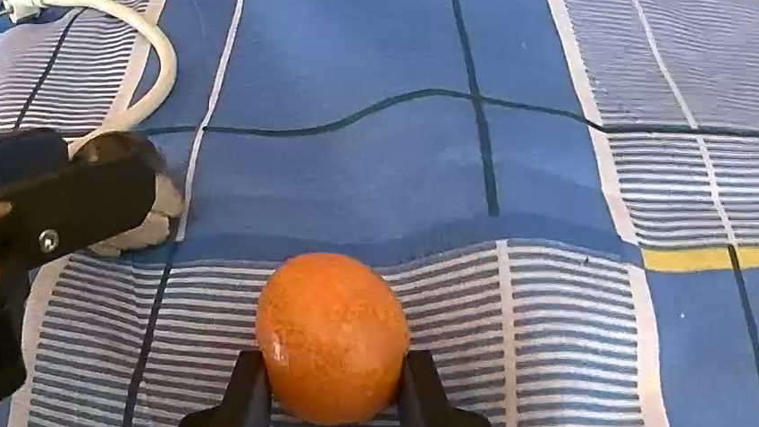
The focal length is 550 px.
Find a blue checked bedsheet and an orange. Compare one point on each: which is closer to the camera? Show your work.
Blue checked bedsheet: pixel (659, 97), depth ≈ 16.3 cm
Orange: pixel (330, 347), depth ≈ 10.6 cm
Compare the depths: 10.6 < 16.3
Closer to the camera: orange
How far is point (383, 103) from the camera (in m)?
0.163
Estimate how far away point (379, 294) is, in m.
0.115
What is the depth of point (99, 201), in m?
0.117
